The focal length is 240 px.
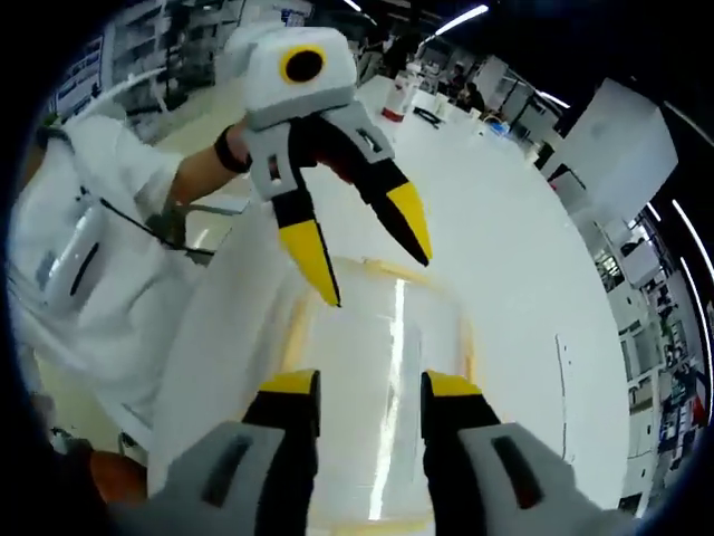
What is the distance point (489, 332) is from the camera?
29.2cm

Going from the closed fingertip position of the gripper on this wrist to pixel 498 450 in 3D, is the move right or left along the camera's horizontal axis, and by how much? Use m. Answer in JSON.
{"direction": "right", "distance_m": 0.025}

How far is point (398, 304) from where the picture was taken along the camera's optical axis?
0.892 feet

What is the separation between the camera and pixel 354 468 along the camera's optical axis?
0.516 ft

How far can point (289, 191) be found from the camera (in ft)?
0.393

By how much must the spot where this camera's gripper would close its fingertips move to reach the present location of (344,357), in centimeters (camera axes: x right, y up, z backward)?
(-3.6, -2.9, -9.0)

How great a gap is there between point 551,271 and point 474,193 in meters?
0.280

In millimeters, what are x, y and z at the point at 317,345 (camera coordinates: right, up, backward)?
(-50, -72, -216)

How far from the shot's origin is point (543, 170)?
247.8 cm

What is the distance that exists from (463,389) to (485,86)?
6.624 metres

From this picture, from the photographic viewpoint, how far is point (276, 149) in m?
0.123

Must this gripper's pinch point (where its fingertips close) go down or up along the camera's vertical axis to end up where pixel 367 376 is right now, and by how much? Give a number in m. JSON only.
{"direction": "down", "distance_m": 0.048}

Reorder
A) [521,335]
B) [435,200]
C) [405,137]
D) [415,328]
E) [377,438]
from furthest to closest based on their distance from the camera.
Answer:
1. [405,137]
2. [435,200]
3. [521,335]
4. [415,328]
5. [377,438]

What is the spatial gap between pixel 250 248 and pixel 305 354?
0.138 meters

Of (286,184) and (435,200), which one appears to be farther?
(435,200)

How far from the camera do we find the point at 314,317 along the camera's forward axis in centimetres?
23.2

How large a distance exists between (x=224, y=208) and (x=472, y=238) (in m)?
0.534

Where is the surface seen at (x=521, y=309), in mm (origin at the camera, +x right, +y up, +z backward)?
(263, -67, -341)

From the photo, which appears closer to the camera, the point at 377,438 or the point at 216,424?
the point at 216,424

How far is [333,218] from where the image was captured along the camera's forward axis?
0.314 meters

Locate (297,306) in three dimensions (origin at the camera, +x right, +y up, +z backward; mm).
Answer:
(-74, -36, -232)

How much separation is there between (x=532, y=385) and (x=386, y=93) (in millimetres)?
1188

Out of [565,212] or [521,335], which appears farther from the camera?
[565,212]

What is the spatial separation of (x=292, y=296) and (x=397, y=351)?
0.125 meters

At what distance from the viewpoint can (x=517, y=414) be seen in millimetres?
229

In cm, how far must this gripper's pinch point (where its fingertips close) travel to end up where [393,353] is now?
11.3

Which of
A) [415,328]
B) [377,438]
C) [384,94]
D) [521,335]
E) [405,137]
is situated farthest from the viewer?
[384,94]
